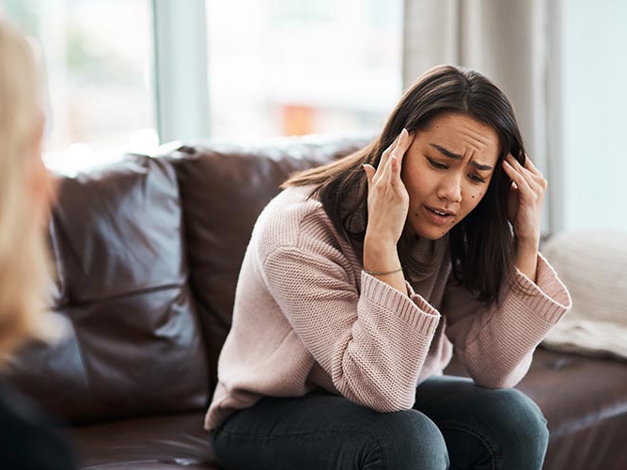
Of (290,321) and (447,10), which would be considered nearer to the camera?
(290,321)

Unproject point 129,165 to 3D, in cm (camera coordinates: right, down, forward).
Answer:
(-42, -16, 219)

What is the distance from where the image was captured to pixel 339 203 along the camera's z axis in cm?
178

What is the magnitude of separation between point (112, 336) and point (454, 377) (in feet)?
2.42

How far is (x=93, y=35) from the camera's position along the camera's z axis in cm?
305

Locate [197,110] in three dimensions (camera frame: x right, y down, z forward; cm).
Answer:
(-35, -38, 291)

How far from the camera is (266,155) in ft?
7.77

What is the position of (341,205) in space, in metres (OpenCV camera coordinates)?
(0.05, -0.05, 1.78)

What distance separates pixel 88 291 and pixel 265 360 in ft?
1.65

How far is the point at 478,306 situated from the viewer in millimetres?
1923

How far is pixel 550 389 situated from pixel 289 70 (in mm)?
2185

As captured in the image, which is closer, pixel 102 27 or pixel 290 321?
pixel 290 321

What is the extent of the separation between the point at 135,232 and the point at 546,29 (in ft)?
5.49

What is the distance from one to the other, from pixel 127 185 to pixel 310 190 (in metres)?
0.53

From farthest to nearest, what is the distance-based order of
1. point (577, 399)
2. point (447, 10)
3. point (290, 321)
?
point (447, 10) → point (577, 399) → point (290, 321)

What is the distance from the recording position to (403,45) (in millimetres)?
3022

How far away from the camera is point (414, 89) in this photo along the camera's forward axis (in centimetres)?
175

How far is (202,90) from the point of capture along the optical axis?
2.90 m

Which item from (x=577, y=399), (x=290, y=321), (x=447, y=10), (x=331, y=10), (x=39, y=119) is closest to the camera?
(x=39, y=119)

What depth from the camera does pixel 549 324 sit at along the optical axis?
1.84m

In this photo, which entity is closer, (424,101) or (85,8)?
(424,101)

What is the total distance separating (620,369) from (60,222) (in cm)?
132

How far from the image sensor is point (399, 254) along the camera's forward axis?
5.96 ft
